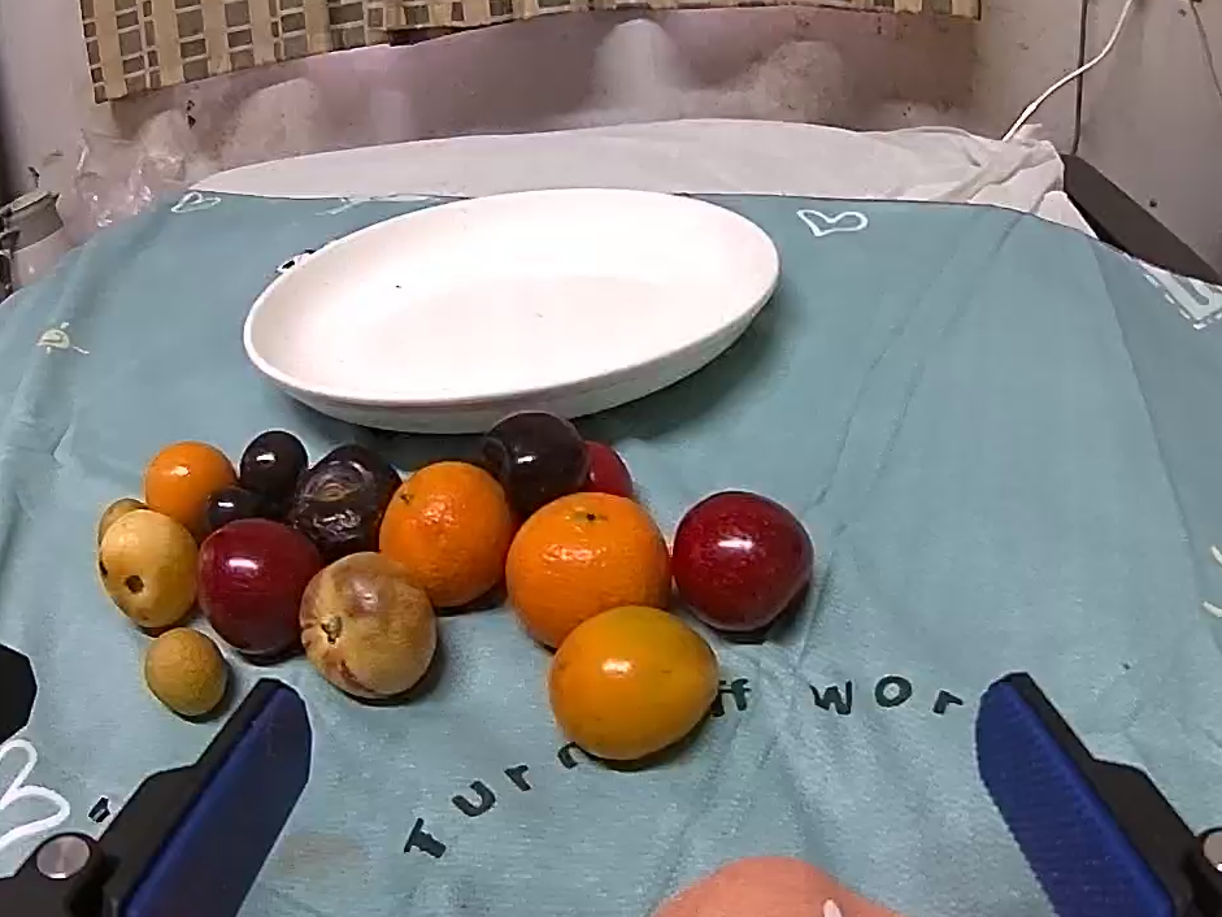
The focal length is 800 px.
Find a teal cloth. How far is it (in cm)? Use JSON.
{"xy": [1044, 456], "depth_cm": 25.6}
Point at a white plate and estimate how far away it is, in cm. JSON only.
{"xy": [460, 314], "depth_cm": 40.0}
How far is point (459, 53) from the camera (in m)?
1.100
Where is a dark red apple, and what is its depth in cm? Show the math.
Pixel: (740, 550)
Edges: (689, 510), (787, 607)
Size in pixels = sqrt((787 - 689)**2 + (607 - 510)**2) = 138 px
Physical size ~ 3.7 cm
Distance = focal length * physical size / size in pixels = 800 * 3.7 / 138 = 21.4 cm
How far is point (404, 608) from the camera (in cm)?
20.2
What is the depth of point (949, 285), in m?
0.366
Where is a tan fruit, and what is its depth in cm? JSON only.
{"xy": [366, 620], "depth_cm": 19.7}
